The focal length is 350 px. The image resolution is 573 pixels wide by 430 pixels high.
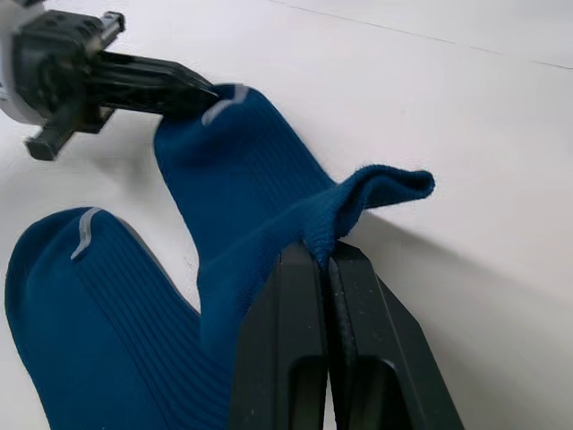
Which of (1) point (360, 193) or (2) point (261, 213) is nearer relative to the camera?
(1) point (360, 193)

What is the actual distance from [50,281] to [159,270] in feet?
0.23

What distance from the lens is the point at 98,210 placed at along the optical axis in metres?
0.22

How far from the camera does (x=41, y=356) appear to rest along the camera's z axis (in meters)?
0.17

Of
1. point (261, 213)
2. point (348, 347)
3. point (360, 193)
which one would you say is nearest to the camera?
point (348, 347)

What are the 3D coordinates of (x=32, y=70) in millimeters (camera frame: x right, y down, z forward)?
(-127, -73, 174)

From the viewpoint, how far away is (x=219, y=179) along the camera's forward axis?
0.20 m

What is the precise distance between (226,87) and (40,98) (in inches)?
4.00

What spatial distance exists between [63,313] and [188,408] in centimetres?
9.4

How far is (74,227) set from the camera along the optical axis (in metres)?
0.21

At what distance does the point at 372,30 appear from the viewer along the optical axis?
0.859 feet

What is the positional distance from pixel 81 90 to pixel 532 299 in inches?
9.58

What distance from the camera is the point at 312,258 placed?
78 millimetres

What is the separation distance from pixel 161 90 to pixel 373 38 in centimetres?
15.9

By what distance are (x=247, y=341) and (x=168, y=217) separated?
165 mm

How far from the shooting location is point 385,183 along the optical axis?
0.294ft

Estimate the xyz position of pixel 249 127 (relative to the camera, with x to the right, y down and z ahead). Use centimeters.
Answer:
(-2.1, -5.0, 20.2)

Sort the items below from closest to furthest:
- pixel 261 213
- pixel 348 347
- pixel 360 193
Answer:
pixel 348 347 < pixel 360 193 < pixel 261 213

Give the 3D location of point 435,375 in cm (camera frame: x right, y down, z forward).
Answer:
(2.5, 2.6, 5.7)

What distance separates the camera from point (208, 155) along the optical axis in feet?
0.67

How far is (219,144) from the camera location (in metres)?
0.20

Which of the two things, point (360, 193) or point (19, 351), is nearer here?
point (360, 193)

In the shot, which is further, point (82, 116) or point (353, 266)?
point (82, 116)
